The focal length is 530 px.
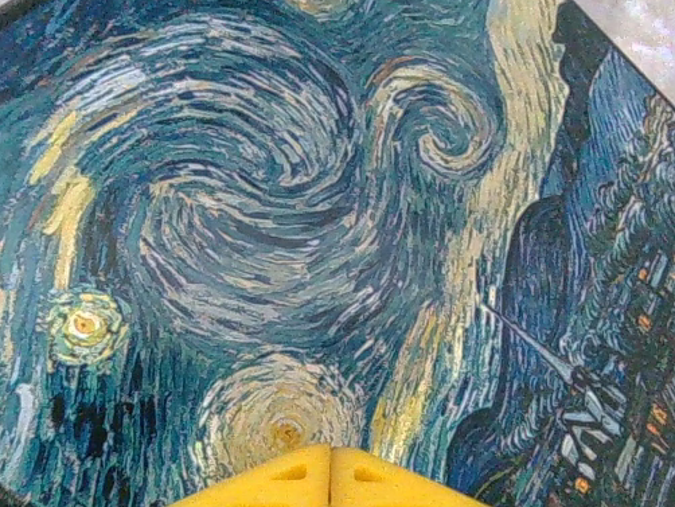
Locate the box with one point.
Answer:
(308,225)

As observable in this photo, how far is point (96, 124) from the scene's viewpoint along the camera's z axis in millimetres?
108

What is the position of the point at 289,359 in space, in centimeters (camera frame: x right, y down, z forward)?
(-1.0, 2.2, 11.0)

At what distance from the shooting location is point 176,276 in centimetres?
10.7

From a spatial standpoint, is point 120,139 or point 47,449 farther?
point 120,139

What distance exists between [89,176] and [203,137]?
0.082 feet

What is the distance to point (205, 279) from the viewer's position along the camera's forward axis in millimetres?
109

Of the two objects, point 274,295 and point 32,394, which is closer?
point 32,394

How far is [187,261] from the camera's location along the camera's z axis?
10.9cm

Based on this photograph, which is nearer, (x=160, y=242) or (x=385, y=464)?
(x=385, y=464)

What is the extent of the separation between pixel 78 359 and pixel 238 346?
0.099ft

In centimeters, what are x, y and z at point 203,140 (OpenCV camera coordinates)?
(-2.9, -2.4, 11.6)

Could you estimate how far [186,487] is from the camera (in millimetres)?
95

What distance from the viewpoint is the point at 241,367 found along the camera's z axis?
10.6cm

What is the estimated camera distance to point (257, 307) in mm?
111

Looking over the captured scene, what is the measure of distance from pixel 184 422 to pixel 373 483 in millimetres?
41

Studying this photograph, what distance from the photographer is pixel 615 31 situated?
32.3 centimetres

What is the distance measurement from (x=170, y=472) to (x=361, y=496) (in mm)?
42
